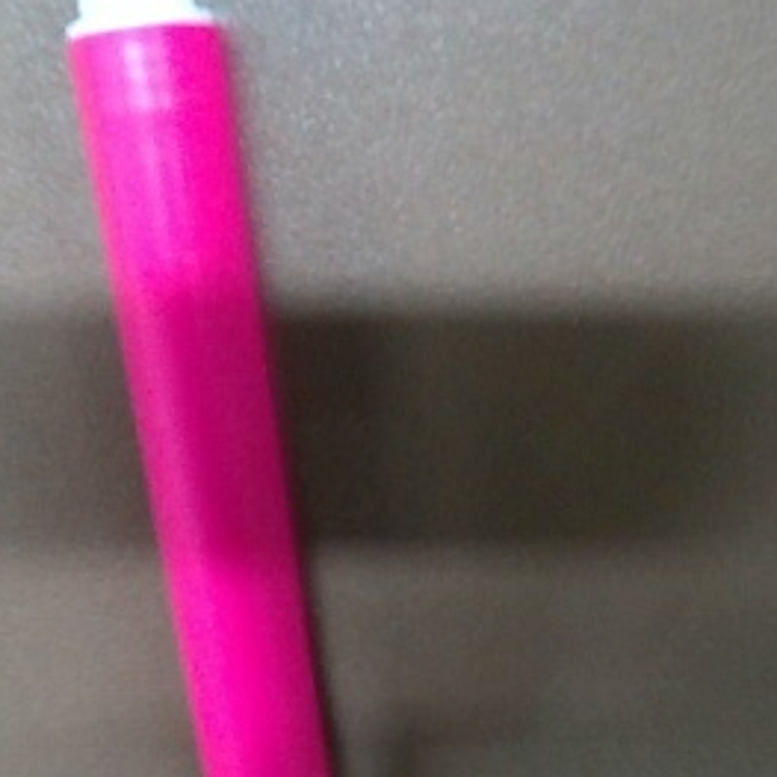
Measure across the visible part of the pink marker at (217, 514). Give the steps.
Actual size ≈ 1.6 cm
Edge pixels: (155, 525), (295, 502)
Size in the image = √((295 - 155)² + (525 - 502)²) = 142 px
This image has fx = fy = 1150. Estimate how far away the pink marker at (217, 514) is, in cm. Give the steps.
Distance from the camera = focal length × actual size / size in the image = 1150 × 1.6 / 142 = 13.0 cm
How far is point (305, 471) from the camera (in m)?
0.138
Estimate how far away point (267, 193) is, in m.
0.128
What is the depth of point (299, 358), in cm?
13.4
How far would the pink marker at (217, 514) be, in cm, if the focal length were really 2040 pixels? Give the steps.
Distance from the camera = focal length × actual size / size in the image = 2040 × 1.6 / 142 = 23.0 cm
